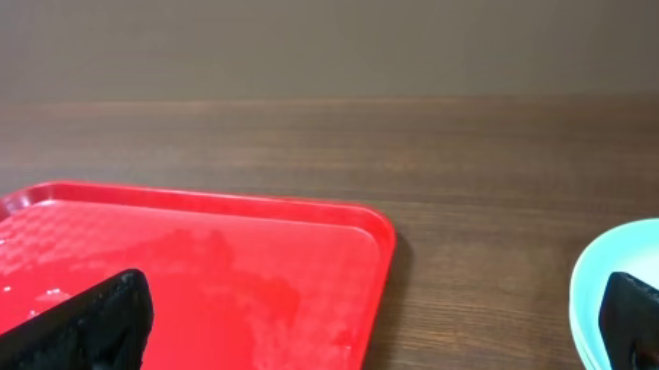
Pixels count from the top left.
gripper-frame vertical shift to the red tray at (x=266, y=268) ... down: 18.5 cm
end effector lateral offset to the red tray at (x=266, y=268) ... left: 8.7 cm
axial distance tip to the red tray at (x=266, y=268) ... 21.3 cm
